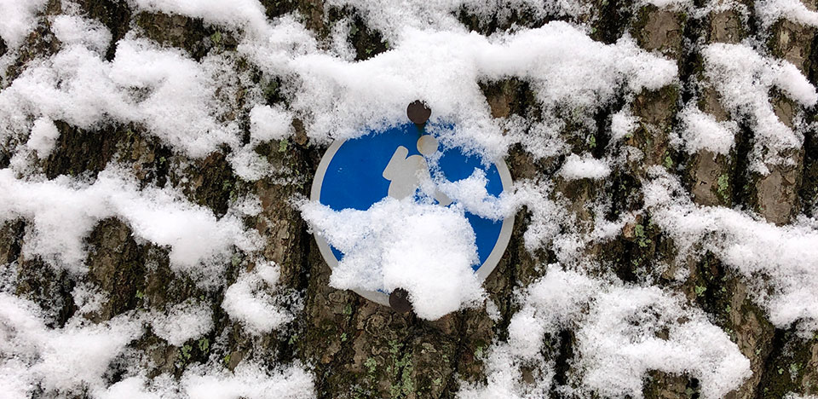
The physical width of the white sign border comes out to 8.6 centimeters.
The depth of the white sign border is 26.9 centimeters.
